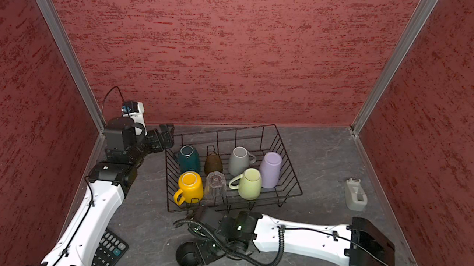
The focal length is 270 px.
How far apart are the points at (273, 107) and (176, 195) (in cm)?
60.3
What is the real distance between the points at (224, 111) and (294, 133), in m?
0.34
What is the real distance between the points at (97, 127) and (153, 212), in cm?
55.0
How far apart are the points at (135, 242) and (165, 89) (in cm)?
60.8
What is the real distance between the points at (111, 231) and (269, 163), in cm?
59.2
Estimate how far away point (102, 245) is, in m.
0.86
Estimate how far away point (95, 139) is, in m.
1.25
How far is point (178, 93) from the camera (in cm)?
113.1
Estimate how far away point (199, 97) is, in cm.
114.4
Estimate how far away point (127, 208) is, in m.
0.97
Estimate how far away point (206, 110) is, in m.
1.21
